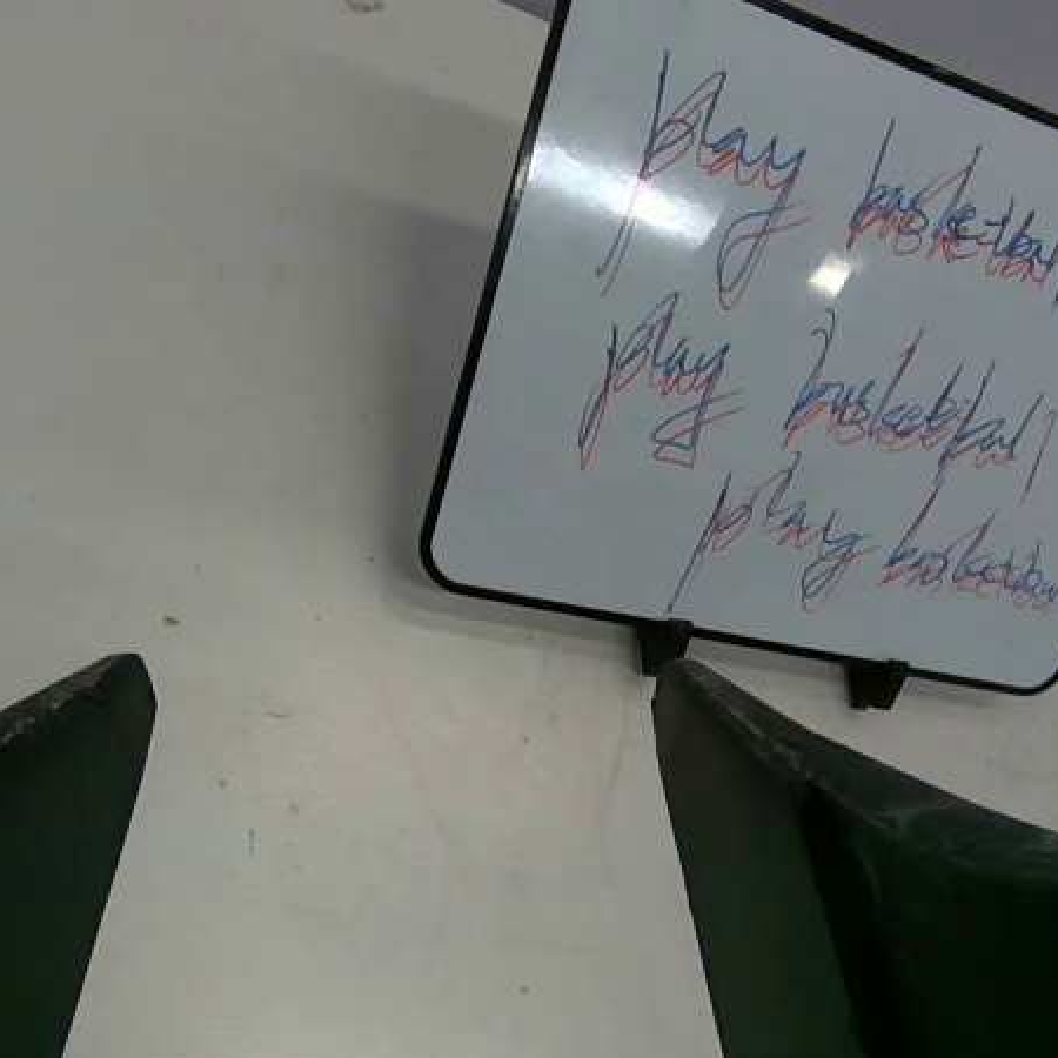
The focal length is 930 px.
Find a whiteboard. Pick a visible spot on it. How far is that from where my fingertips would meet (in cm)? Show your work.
Where the fingertips would meet: pixel (397, 677), depth: about 14.9 cm
Whiteboard: pixel (833, 358), depth: about 46.5 cm
Ahead = object depth - fingertip depth = 46.5 - 14.9 = 31.6 cm
Right of the fingertips: about 20.9 cm
Down from the fingertips: about -12.5 cm
Total distance = sqrt(ahead^2 + right^2 + down^2) = sqrt(31.6^2 + 20.9^2 + (-12.5)^2) = 39.9 cm
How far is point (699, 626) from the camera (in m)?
0.495
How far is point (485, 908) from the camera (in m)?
0.444
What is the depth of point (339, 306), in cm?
51.8
